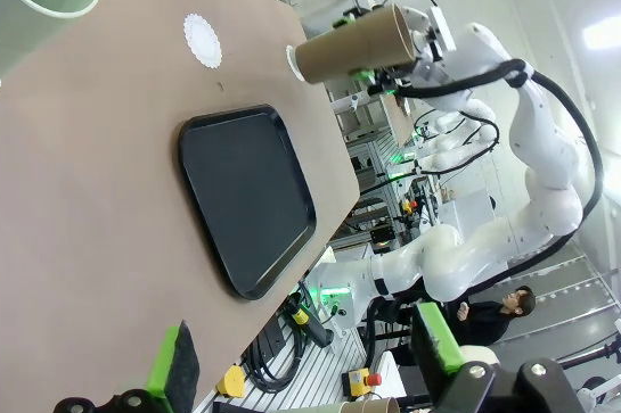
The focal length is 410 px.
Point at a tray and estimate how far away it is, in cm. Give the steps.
Pixel: (247, 199)
Endpoints: (219, 113), (280, 273)
Size in the image = sqrt((280 - 219)**2 + (273 - 113)**2) = 171 px
Real size ~ 26.5 cm
Depth = focal length * real size / size in the image = 410 * 26.5 / 171 = 63.5 cm
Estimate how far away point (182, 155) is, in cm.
49.7
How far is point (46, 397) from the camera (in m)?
0.244
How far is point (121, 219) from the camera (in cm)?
38.9
